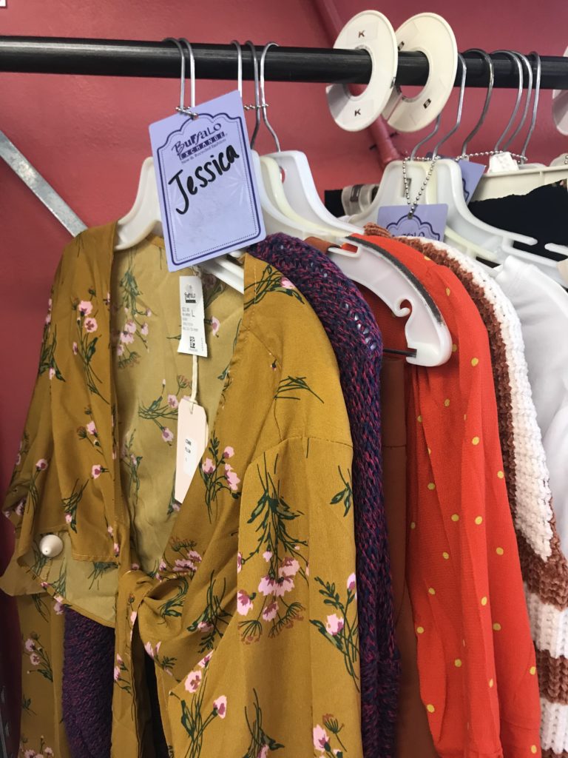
the blue paper tag at 206,183 physical width (inches): 3
viewer distance to the silver ball chain at 421,186 (inches): 27
